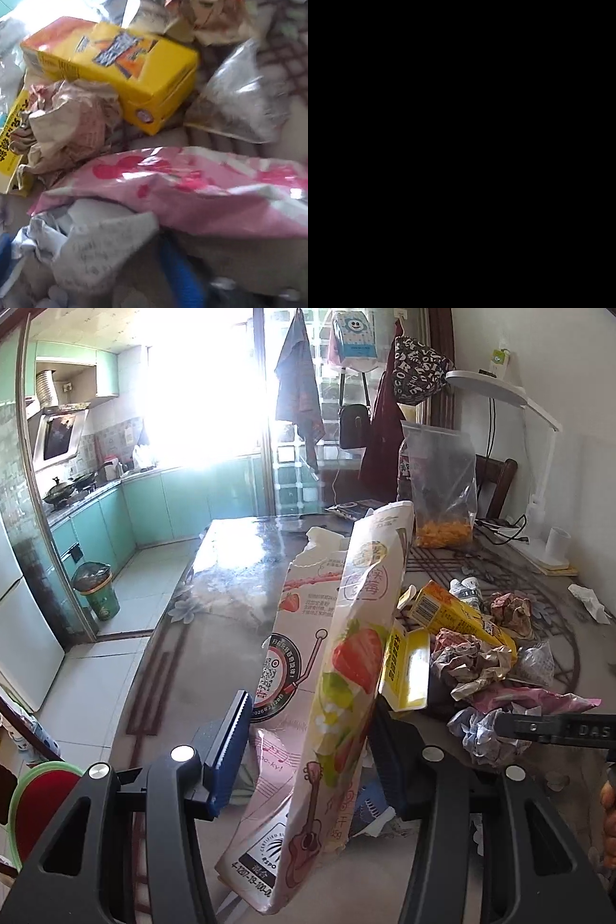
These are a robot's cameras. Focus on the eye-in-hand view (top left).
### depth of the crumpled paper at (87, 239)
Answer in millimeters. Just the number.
98

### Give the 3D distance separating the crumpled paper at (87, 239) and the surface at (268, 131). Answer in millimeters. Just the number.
106

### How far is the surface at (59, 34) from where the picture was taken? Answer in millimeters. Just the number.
173

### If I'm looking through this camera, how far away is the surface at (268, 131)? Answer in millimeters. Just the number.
124

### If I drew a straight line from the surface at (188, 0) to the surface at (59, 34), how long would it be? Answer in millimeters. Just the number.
104

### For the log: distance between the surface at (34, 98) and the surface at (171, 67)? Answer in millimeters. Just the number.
89

